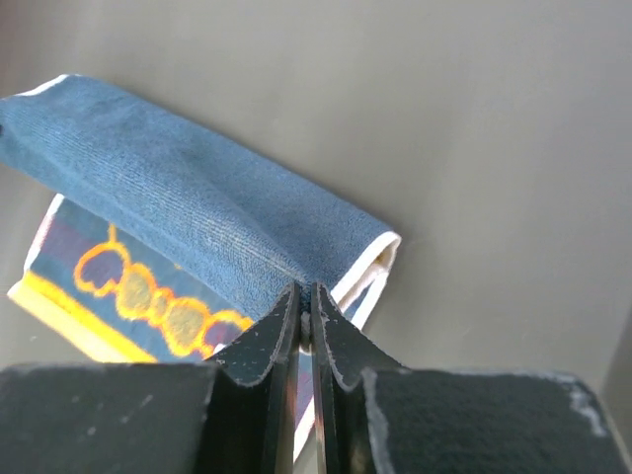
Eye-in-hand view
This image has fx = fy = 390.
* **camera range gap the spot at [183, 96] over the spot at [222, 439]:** 24.4 cm
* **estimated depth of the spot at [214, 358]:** 7.9 cm
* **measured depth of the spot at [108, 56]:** 31.0 cm
